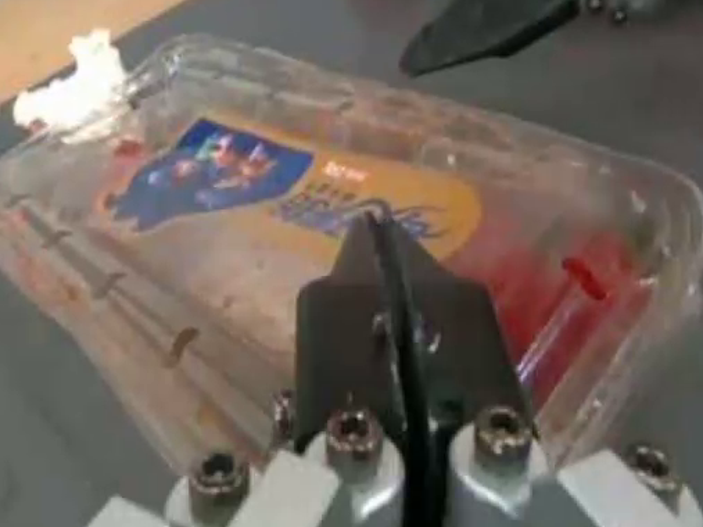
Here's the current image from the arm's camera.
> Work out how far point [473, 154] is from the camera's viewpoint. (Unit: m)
0.249
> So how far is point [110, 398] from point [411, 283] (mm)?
110
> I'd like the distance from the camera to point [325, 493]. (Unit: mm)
81
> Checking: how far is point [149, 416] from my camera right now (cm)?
18.9
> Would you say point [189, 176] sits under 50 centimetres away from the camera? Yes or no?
Yes
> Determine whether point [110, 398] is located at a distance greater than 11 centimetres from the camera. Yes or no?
Yes
